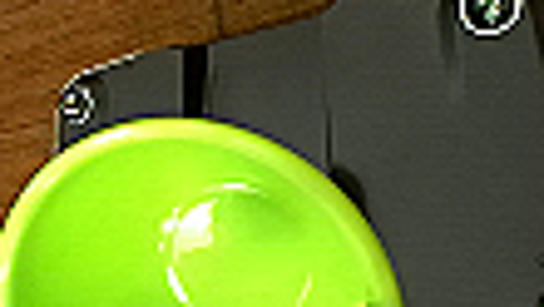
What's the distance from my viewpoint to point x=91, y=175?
I'd estimate 16.1 cm.
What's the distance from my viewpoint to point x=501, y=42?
I'd estimate 38.8 cm.
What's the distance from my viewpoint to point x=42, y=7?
I'd estimate 101.4 cm.
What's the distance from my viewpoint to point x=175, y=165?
I'd estimate 16.4 cm.
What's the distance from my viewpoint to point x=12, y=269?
I'd estimate 16.0 cm.
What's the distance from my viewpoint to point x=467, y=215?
I'd estimate 38.7 cm.
